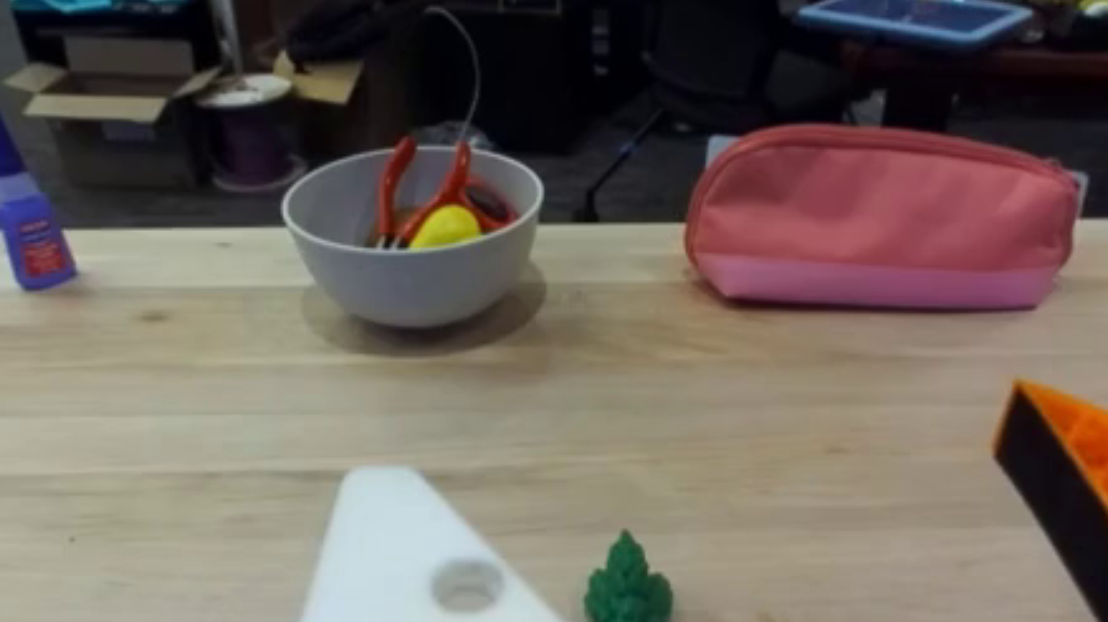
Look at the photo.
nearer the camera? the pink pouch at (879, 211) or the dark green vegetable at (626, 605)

The dark green vegetable is nearer the lens.

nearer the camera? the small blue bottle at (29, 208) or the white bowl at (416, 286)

The white bowl is nearer the lens.

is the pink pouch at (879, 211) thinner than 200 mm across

Yes.

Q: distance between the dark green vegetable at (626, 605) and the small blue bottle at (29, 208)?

approx 49 cm

